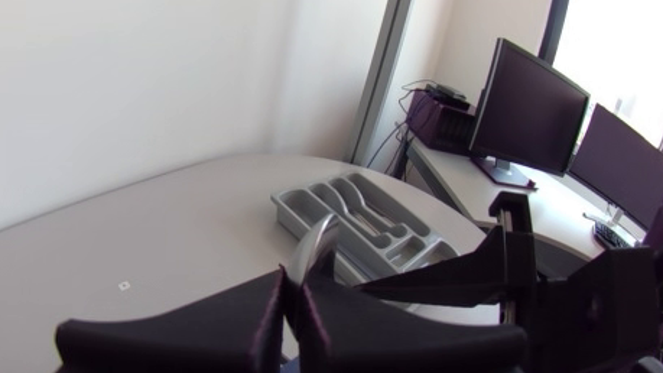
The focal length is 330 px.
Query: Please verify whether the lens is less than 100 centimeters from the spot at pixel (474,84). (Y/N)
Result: N
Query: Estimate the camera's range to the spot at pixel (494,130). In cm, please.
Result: about 115.6 centimeters
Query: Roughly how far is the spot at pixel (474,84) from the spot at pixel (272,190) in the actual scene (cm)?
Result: about 172.8 centimeters
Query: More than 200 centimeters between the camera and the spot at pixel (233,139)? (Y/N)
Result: N
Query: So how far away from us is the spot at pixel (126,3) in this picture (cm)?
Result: about 46.0 centimeters
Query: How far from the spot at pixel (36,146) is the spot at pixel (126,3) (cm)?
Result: about 32.7 centimeters
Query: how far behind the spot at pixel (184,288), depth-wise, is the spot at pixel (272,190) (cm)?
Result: about 31.9 centimeters
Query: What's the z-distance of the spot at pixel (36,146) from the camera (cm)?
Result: about 43.0 centimeters
